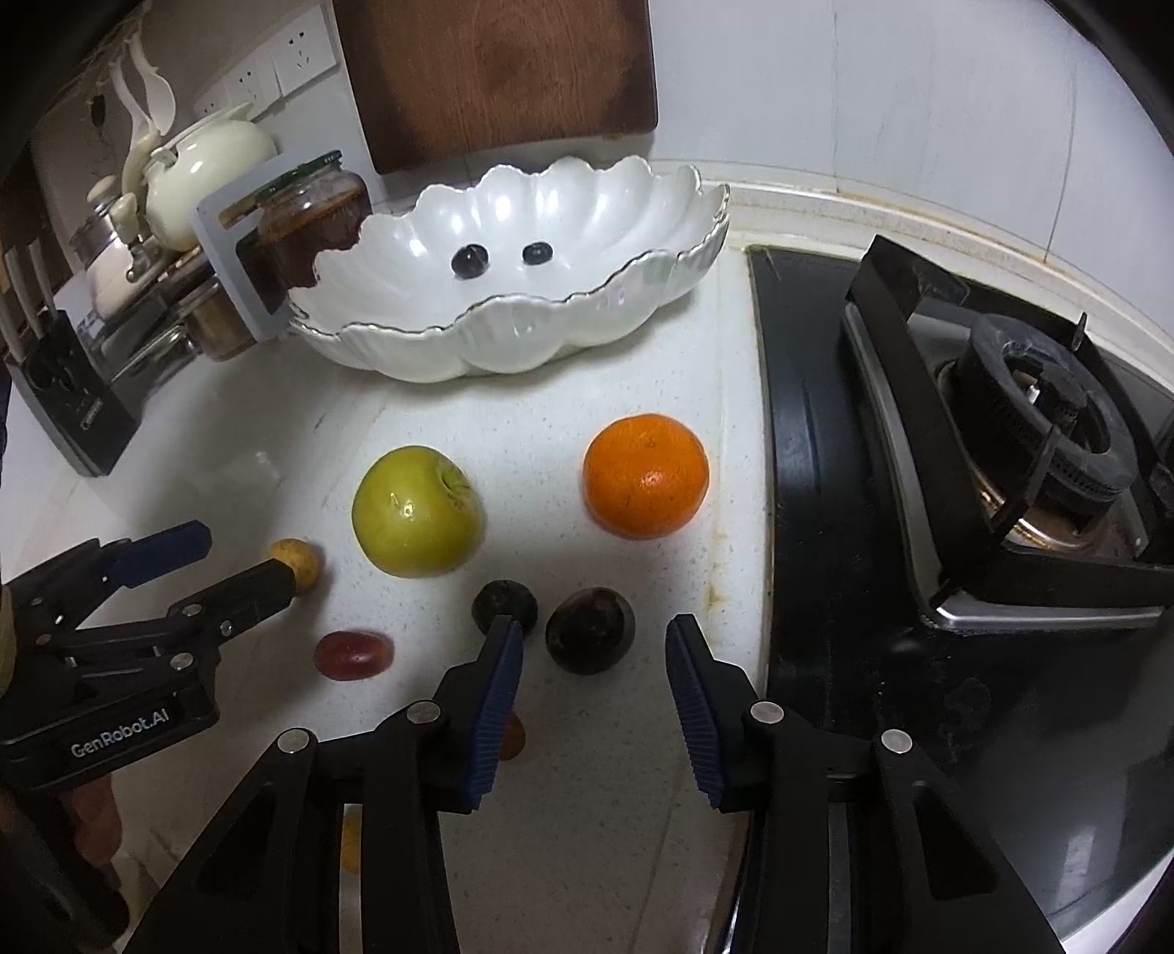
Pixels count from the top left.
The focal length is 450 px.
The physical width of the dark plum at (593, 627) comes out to 2.9 cm.
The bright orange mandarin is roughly 4.3 cm across.
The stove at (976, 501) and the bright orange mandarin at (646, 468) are 11.0 cm apart.
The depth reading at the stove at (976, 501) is 10.2 cm.
